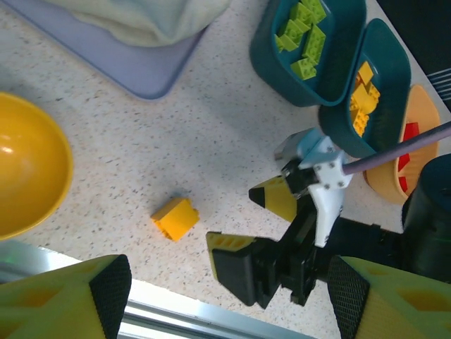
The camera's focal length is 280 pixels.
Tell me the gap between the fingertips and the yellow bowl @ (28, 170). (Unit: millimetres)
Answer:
Roughly 238 mm.
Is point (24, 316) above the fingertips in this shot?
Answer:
No.
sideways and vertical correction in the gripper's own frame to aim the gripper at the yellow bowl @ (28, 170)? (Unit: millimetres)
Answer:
Left: 182 mm, then down: 40 mm.
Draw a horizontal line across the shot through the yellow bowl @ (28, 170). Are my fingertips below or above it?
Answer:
Below.
